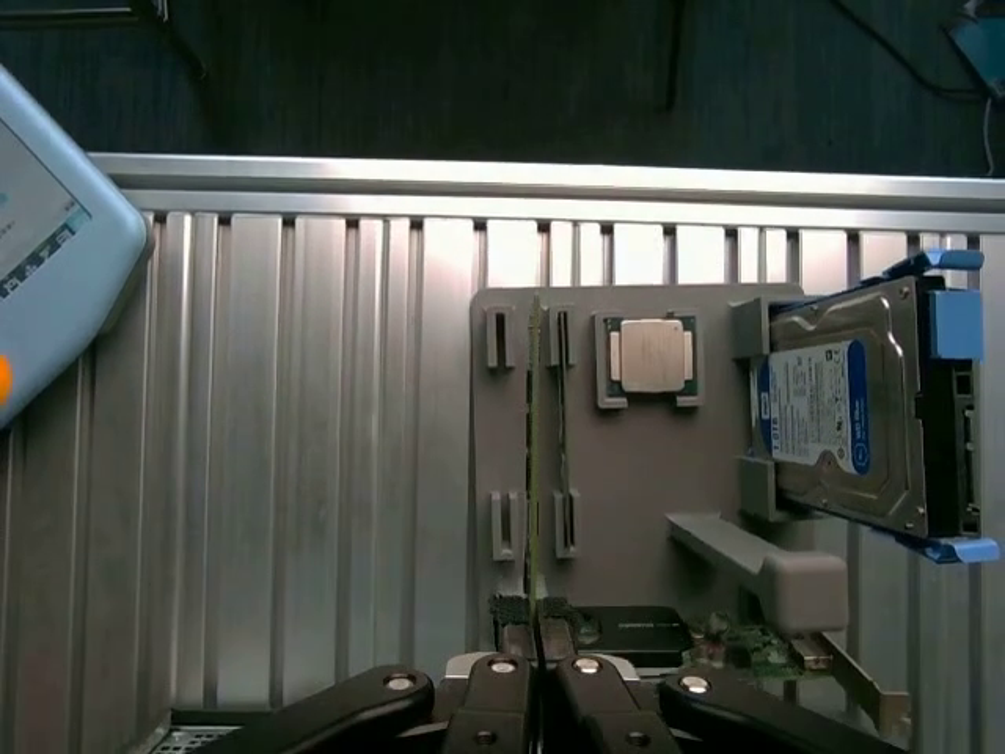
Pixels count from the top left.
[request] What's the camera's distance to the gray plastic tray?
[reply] 14.8 in
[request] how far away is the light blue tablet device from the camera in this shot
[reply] 13.4 in
